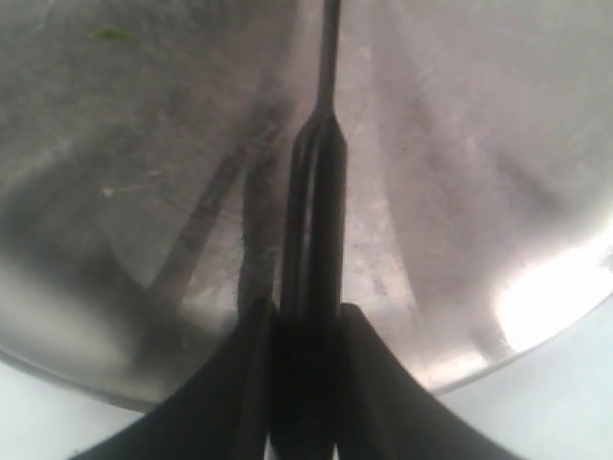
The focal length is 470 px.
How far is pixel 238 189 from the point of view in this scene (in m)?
0.135

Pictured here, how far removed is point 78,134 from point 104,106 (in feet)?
0.033

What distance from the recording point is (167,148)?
0.417 feet

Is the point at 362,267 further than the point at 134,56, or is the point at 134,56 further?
the point at 362,267

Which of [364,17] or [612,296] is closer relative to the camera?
[364,17]

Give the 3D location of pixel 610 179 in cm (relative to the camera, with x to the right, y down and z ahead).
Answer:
(10.2, -1.0, 16.0)

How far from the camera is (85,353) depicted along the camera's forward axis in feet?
0.456

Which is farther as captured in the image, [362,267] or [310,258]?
[362,267]

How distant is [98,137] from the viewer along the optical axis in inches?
4.83

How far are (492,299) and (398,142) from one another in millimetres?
71

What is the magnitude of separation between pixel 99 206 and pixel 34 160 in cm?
1.9

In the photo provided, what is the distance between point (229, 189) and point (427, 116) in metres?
0.062

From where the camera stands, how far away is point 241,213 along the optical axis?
13.7 centimetres

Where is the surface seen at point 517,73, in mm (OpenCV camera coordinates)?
(62, -40, 139)

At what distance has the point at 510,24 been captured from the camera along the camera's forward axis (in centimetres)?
13.3

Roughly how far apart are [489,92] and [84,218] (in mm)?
120

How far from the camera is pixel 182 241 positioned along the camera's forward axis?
0.137m

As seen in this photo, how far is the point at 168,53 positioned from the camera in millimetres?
119

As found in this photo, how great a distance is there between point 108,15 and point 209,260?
0.069m

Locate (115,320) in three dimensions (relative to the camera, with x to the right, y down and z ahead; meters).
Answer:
(-0.056, 0.032, 0.139)

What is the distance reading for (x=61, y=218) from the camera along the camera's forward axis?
0.127 meters
